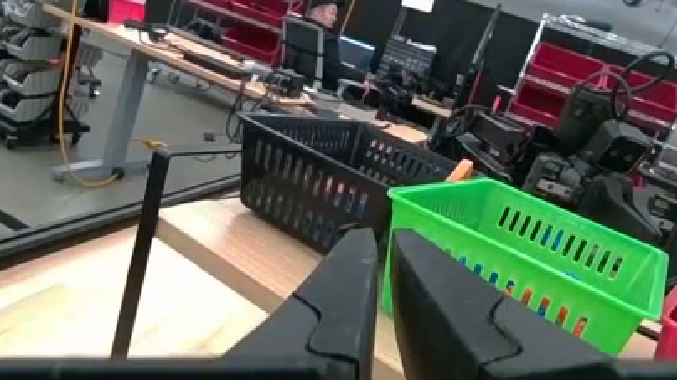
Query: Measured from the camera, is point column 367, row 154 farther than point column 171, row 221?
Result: Yes.
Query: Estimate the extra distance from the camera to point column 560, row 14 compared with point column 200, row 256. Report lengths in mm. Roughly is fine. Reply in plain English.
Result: 4376 mm, approximately.
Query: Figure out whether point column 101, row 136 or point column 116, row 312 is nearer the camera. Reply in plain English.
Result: That would be point column 116, row 312.
